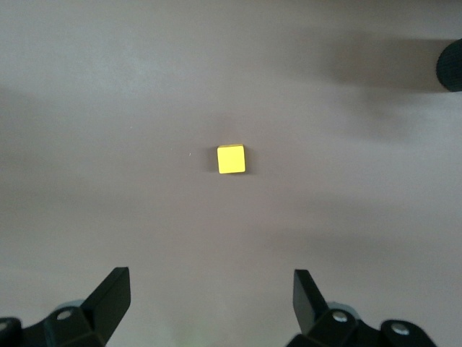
distance from camera to the small yellow block = 549 millimeters
the small yellow block width = 51 millimeters
